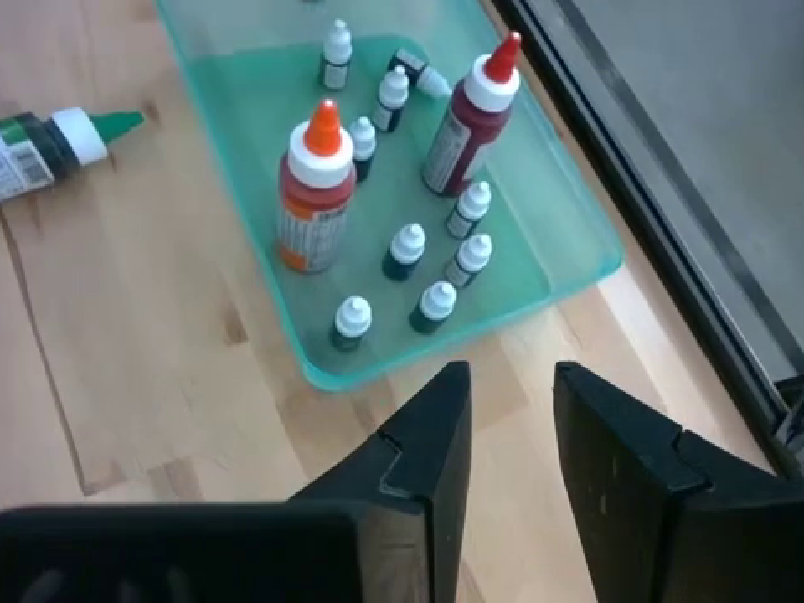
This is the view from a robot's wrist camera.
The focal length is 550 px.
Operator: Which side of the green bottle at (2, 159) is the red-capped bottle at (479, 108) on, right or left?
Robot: right
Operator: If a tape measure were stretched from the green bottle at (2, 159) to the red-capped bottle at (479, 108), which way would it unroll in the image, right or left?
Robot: right
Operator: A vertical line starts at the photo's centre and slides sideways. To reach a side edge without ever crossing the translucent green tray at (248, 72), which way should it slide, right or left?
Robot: right
